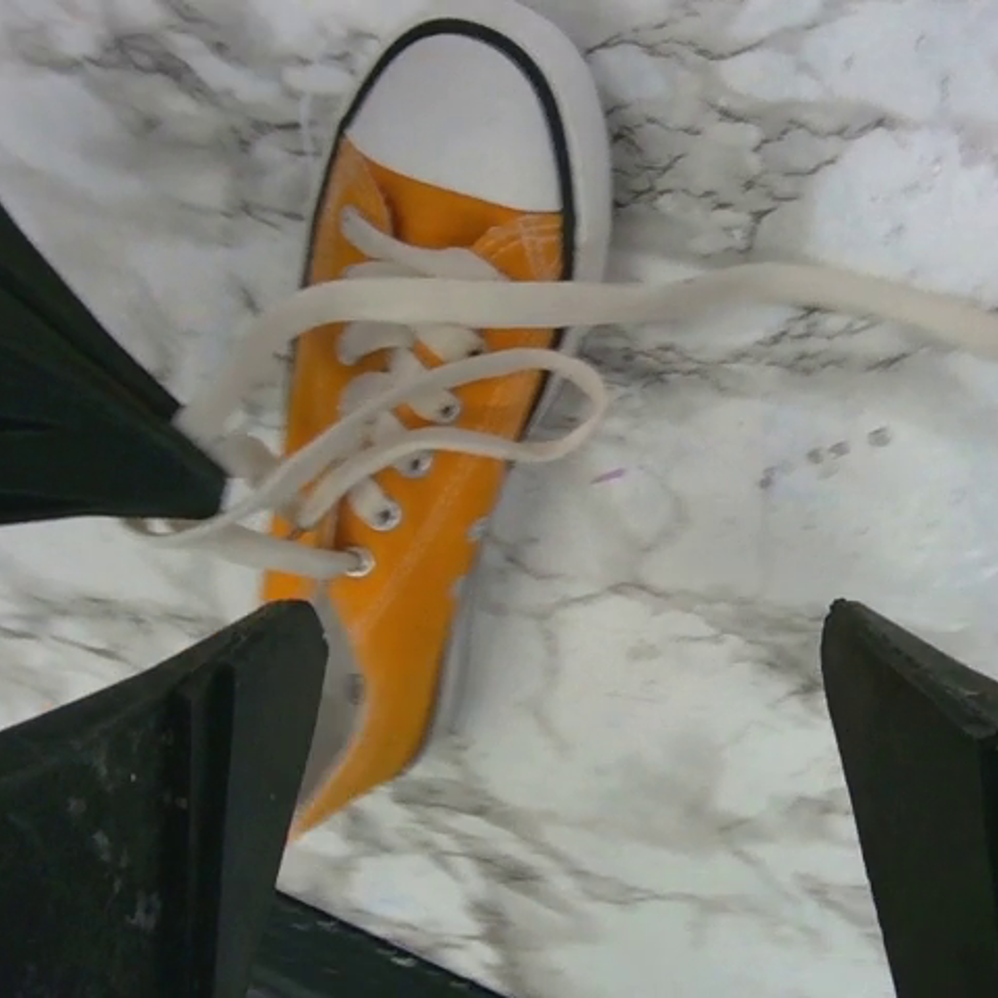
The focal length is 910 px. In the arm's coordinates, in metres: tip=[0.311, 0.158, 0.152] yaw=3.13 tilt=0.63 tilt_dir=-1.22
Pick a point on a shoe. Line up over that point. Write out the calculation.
Shoe: pixel (439, 310)
Going straight down, the gripper lands at: (701, 439)
Gap right in the image ≈ -0.059 m
Gap up in the image ≈ 0.043 m
Image right, in the arm's axes = (cos(yaw), sin(yaw)) = (cos(3.13), sin(3.13)) = (-1.000, 0.012)
Image up, in the arm's axes = (-sin(yaw), cos(yaw)) = (-0.012, -1.000)
Move = gap right × image right + gap up × image up = -0.059 × (-1.000, 0.012) + 0.043 × (-0.012, -1.000) = (0.058, -0.044) m
Goal = tip + move = (0.311, 0.158) + (0.058, -0.044) = (0.369, 0.114) m
Distance to move = √(0.058² + (-0.044)²) = 0.073 m
Lined up before the move (within 0.02 m)? 0.073 ≥ 0.02, so no
